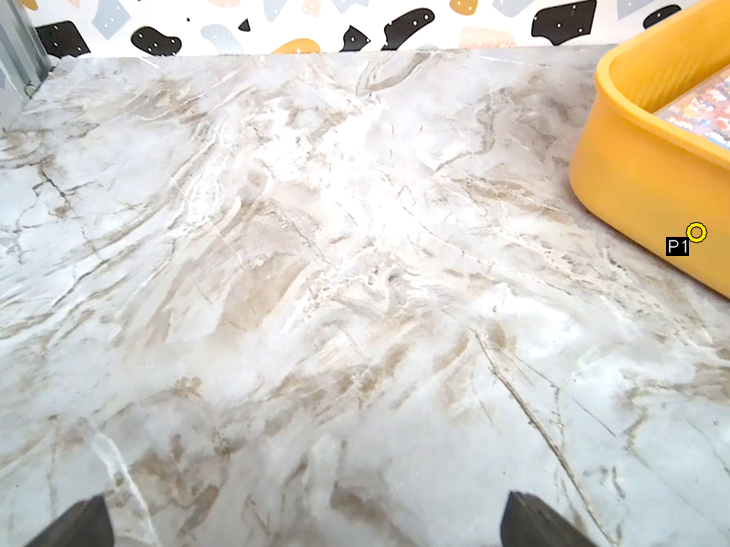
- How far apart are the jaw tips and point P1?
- 21.7 cm
